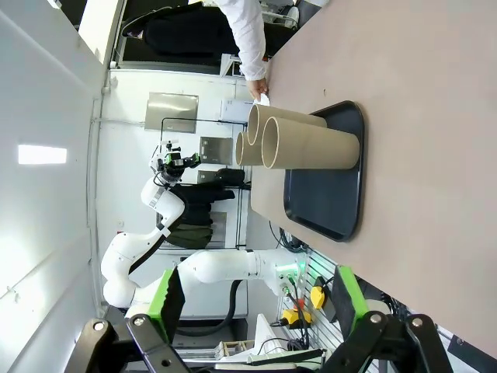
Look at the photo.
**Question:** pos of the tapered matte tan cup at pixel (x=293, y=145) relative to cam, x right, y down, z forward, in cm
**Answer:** (6.5, -7.7, 42.1)

